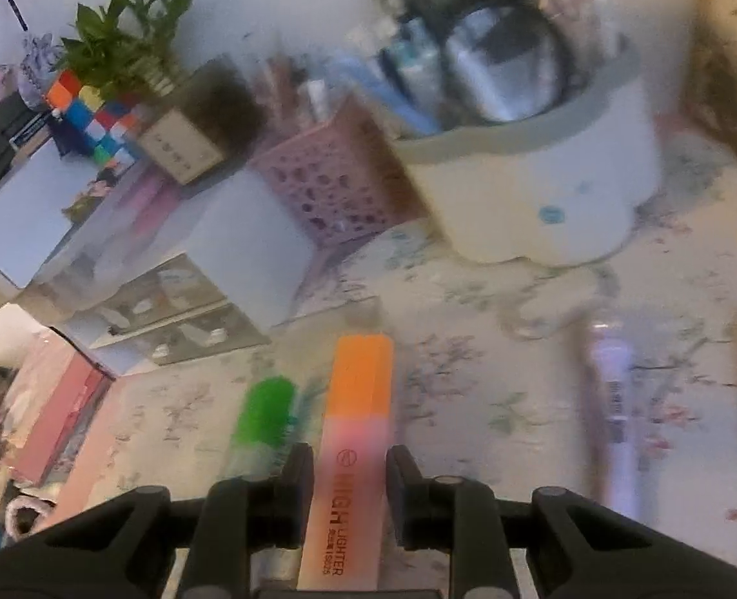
[INFO] further back: point x=385, y=153 or the orange highlighter at pixel x=359, y=414: Point x=385, y=153
[INFO] further back: point x=334, y=175 or point x=249, y=458: Point x=334, y=175
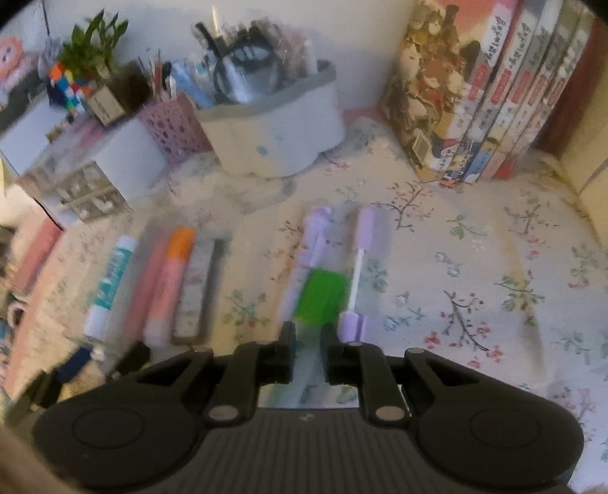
[INFO] further back: the green-capped highlighter at pixel x=321, y=293 or point x=402, y=29: Point x=402, y=29
[INFO] further back: point x=294, y=153 or point x=518, y=296: Point x=294, y=153
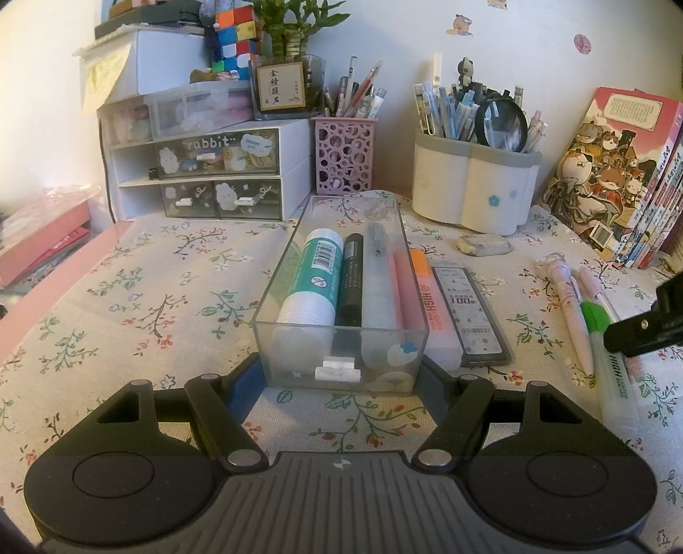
[INFO] further back: the lead case at pixel x=472, y=317 or point x=213, y=344: The lead case at pixel x=472, y=317
[INFO] further back: the teal glue stick at pixel x=312, y=278 or point x=448, y=168: Point x=448, y=168
